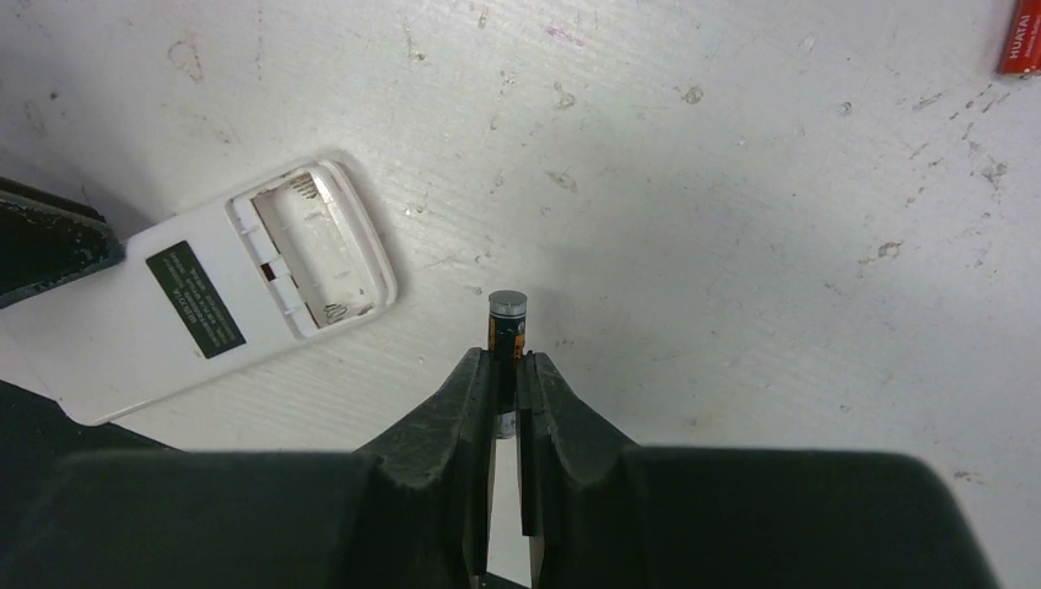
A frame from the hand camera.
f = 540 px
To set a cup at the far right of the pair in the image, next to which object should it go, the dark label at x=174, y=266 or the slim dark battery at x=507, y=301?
the slim dark battery
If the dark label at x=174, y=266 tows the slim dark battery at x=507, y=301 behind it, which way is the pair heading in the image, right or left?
left
